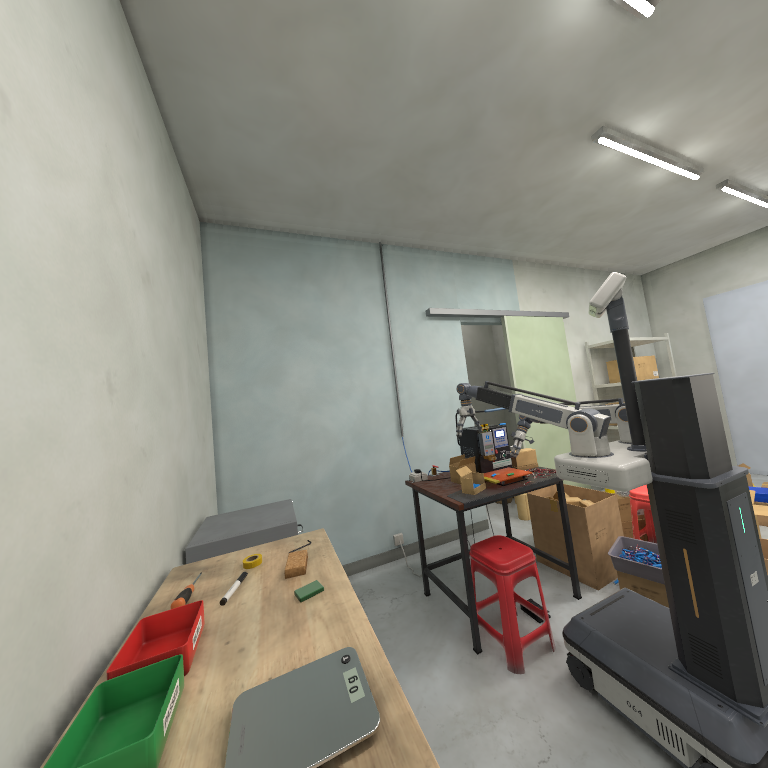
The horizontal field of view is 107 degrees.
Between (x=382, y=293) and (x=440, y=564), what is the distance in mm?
2213

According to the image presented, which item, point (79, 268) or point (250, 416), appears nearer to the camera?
point (79, 268)

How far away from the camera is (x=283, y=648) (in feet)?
2.016

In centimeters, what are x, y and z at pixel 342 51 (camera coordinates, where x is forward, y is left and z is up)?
(121.3, 17.7, 142.2)

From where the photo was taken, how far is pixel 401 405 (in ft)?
8.374

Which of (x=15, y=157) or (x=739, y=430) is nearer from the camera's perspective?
(x=15, y=157)

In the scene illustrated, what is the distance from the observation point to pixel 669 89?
5.021 feet

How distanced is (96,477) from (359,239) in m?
2.480

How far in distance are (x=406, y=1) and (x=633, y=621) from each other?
8.696 feet

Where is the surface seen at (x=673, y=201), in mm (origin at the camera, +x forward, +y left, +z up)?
(2525, -2577, 1625)

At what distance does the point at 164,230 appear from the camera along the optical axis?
4.245 ft

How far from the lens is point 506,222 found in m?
2.558

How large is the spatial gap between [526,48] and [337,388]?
214.8 centimetres

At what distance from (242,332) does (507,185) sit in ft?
7.416

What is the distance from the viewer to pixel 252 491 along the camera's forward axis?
6.694ft

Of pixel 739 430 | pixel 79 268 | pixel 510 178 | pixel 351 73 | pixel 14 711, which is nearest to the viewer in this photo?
pixel 14 711

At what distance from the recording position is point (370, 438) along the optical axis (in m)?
2.410

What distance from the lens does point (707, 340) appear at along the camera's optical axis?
143.79 inches

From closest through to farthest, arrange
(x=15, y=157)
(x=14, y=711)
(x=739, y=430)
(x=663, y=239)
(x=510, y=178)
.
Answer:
(x=14, y=711) → (x=15, y=157) → (x=510, y=178) → (x=663, y=239) → (x=739, y=430)

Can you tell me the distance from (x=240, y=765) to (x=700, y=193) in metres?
4.200

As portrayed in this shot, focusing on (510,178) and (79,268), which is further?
(510,178)

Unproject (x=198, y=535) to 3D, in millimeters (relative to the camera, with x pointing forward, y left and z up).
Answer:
(1315, 860, -702)

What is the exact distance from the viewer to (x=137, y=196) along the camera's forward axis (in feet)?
3.355
